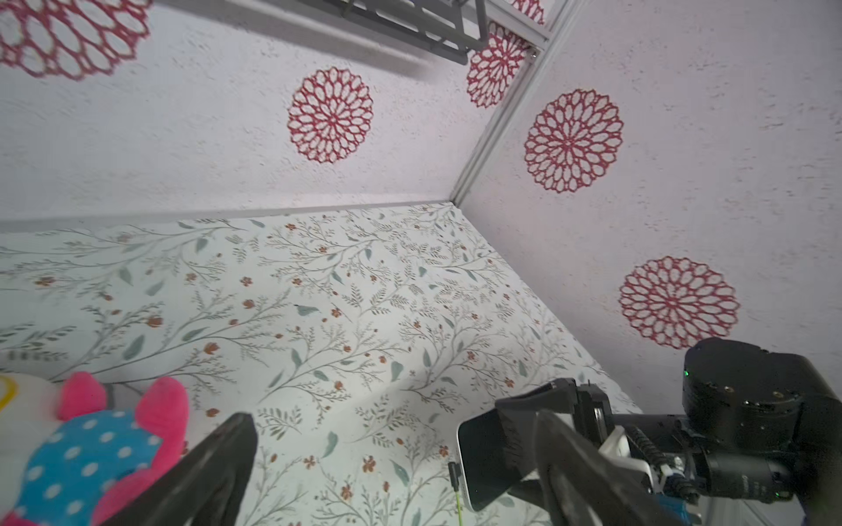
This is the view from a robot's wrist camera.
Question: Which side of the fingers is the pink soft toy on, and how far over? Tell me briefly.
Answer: Looks like 9.0 in to the left.

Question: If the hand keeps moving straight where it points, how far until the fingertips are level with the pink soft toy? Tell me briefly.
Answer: Close to 3.0 in.

